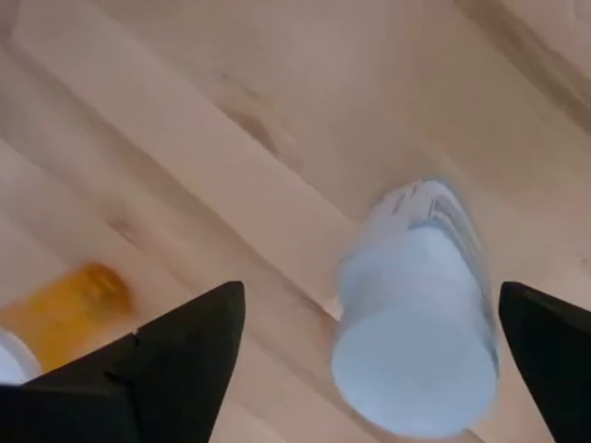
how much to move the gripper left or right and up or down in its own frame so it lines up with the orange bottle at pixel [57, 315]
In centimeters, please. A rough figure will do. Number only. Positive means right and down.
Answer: [-14, 5]
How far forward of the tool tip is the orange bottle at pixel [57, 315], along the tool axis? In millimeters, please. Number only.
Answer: 67
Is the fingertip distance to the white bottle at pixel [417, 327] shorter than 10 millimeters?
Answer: Nope.
